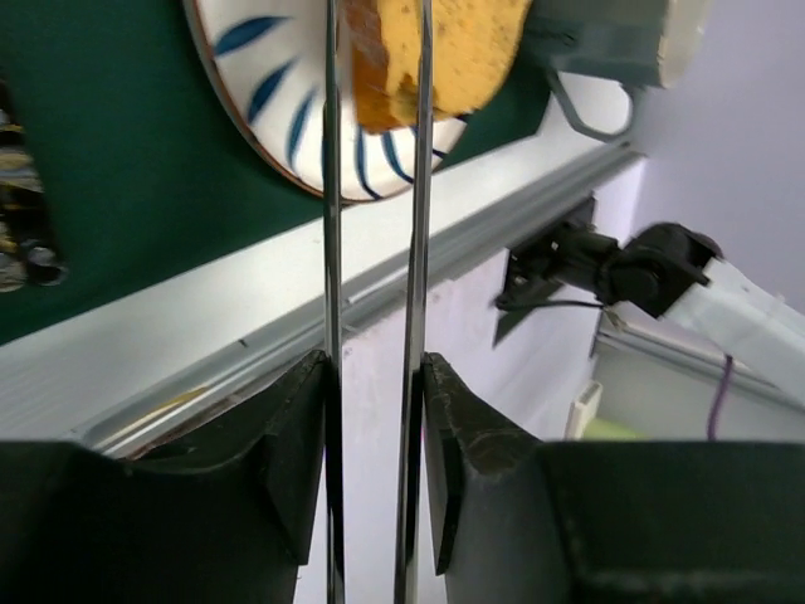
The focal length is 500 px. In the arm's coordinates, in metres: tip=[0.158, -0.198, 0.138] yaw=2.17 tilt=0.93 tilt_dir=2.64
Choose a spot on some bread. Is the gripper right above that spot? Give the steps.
Bread: at (476, 32)
Spot straight below the gripper: (175, 259)
Offset right in the image ≈ 0.136 m
Offset up in the image ≈ 0.088 m
Image right, in the arm's axes = (cos(yaw), sin(yaw)) = (cos(2.17), sin(2.17)) = (-0.564, 0.826)
Image up, in the arm's axes = (-sin(yaw), cos(yaw)) = (-0.826, -0.564)
Move = offset right × image right + offset up × image up = 0.136 × (-0.564, 0.826) + 0.088 × (-0.826, -0.564) = (-0.149, 0.063) m
Target = tip + move = (0.158, -0.198) + (-0.149, 0.063) = (0.009, -0.135) m
Distance to move = √((-0.149)² + 0.063²) = 0.162 m
Lined up (within 0.02 m)? 0.162 ≥ 0.02, so no
